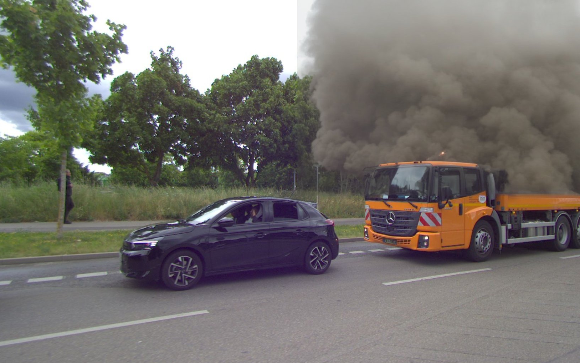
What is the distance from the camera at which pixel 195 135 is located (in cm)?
2139

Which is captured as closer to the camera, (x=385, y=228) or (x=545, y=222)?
(x=385, y=228)

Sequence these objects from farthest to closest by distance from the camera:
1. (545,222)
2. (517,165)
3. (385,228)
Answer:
1. (545,222)
2. (517,165)
3. (385,228)

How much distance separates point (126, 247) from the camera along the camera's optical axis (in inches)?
334

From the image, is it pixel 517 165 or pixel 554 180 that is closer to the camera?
pixel 517 165

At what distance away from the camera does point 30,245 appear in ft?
26.3

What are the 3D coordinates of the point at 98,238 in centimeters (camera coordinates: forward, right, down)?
(912, -499, 142)

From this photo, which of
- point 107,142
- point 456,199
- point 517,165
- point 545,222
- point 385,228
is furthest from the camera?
point 107,142

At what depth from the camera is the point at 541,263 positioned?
769 cm

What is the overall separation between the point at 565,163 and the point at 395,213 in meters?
6.36

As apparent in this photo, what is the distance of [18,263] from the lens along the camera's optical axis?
7.02 meters

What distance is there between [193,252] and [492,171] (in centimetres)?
738

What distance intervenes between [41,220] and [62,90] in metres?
5.56

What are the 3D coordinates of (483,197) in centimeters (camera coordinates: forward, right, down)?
(844, 467, 37)

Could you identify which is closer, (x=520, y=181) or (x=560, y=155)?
(x=520, y=181)

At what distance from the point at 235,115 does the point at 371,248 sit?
546 inches

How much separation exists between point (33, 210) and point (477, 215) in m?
14.8

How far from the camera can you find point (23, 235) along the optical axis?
350 inches

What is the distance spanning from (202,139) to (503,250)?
16.0 meters

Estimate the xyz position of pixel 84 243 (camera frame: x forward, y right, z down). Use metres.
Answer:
(8.45, -4.95, 1.43)

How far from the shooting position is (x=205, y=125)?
20.8 m

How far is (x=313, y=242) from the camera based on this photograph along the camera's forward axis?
6.64 m

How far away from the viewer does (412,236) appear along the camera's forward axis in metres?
7.77
